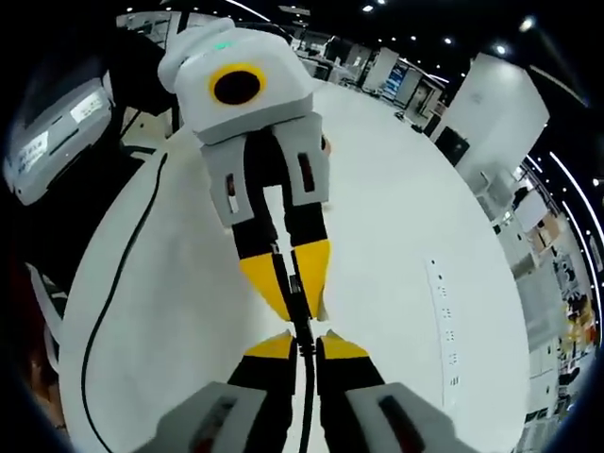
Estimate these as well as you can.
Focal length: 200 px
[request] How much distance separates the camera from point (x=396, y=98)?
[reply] 556 cm.
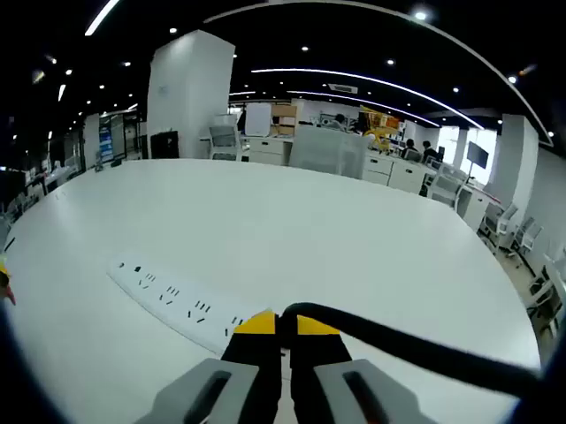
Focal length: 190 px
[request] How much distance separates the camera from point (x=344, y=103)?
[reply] 452 cm.
